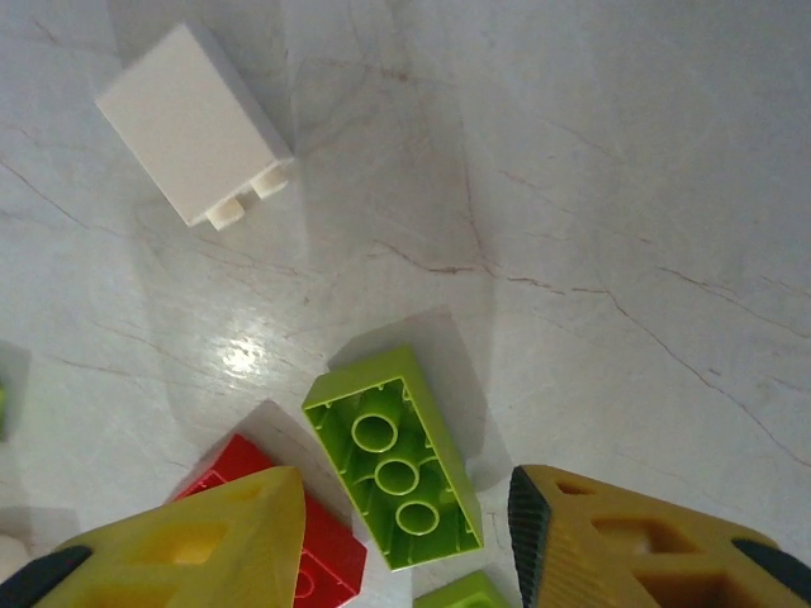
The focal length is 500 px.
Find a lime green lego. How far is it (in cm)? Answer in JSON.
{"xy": [373, 414], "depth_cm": 13.9}
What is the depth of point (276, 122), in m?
0.137
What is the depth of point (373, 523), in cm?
15.3
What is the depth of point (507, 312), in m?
0.149
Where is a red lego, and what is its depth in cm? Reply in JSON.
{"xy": [333, 557], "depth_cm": 16.3}
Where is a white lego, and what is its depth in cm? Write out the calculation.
Pixel: (181, 107)
Edges: (146, 169), (249, 92)
Size in pixels = √((249 − 146)² + (169 − 92)²) = 129 px
Physical size ≈ 3.3 cm
Depth = focal length × physical size ÷ size in pixels = 500 × 3.3 ÷ 129 = 12.8 cm
